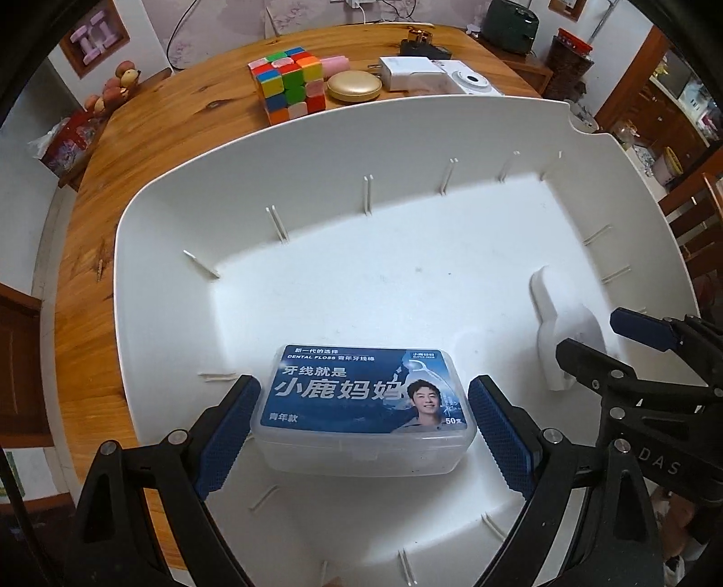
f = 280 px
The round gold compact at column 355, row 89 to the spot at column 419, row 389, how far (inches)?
about 9.9 in
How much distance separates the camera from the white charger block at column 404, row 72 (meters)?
about 0.204 m
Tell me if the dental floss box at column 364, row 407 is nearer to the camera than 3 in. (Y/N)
N
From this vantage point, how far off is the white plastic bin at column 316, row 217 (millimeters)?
about 171 mm
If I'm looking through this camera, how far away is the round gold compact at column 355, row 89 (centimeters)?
about 20.8 cm
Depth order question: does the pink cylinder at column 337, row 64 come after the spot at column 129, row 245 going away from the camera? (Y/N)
Y
